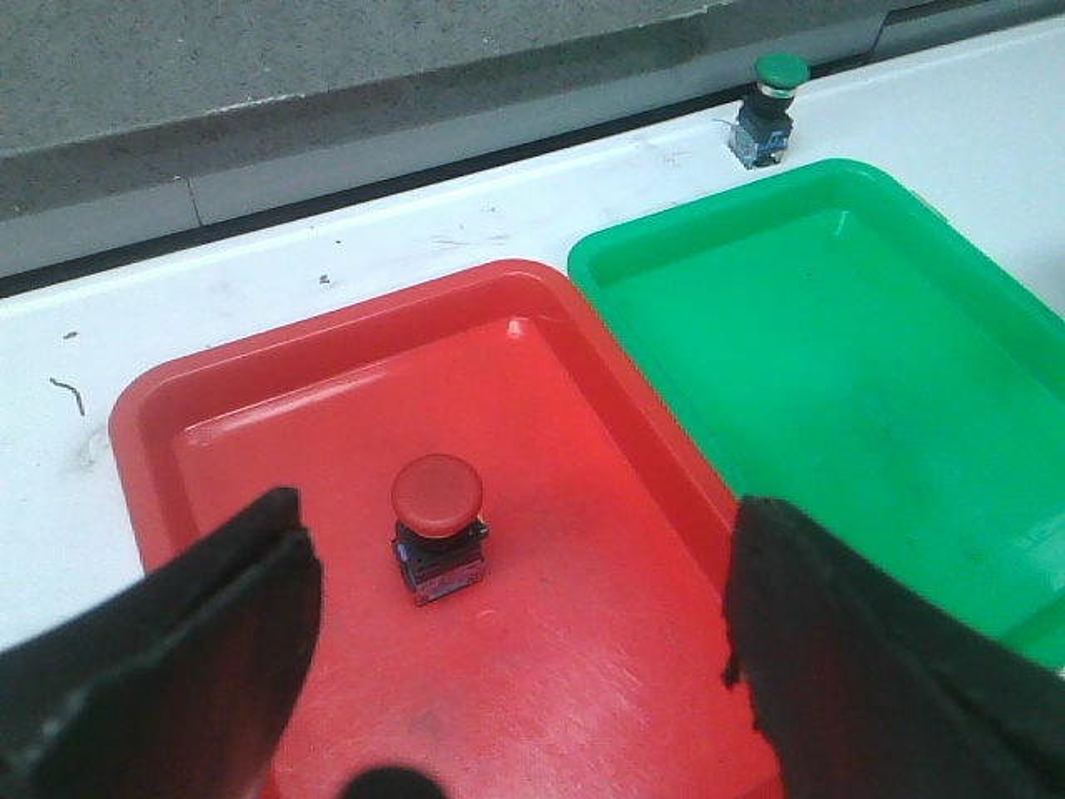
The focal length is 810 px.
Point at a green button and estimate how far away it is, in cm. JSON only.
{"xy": [782, 70], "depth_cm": 58.1}
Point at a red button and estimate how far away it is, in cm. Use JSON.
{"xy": [438, 491], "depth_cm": 33.8}
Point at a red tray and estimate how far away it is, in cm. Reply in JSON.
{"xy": [559, 678], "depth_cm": 36.9}
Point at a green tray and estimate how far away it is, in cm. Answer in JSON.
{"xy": [849, 358], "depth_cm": 50.6}
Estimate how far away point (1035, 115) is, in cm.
70.0
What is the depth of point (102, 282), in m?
0.503
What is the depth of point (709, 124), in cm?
66.2
